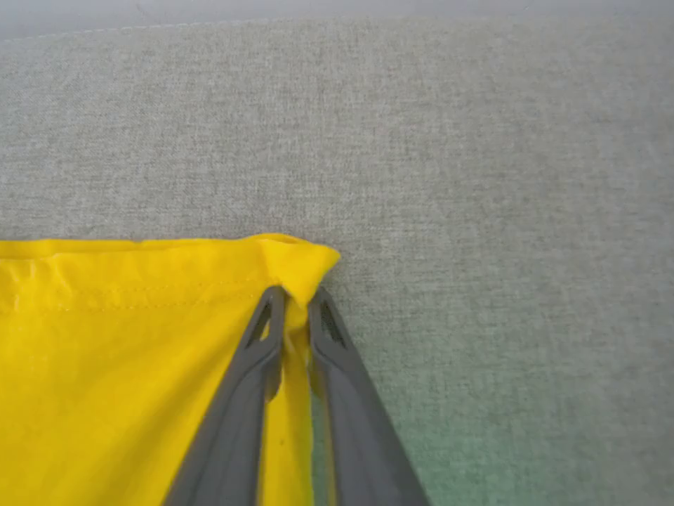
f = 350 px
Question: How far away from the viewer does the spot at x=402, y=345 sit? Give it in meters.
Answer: I'd say 0.118 meters.

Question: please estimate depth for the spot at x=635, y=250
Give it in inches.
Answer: Roughly 5.4 inches.

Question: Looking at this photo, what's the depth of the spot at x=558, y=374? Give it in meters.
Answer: Around 0.120 meters.

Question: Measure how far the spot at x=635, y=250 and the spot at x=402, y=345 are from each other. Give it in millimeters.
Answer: Best guess: 95 millimeters.

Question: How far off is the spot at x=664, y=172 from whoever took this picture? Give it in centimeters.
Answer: Depth: 14.7 centimeters.

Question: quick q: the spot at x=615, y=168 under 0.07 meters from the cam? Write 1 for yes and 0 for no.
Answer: 0

